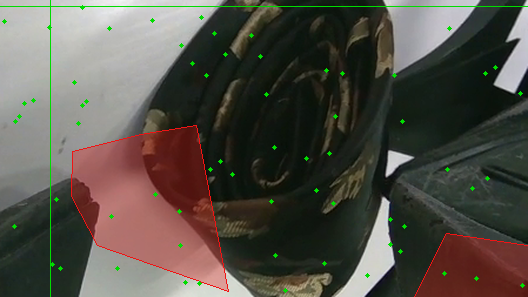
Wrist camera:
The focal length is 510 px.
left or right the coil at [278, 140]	right
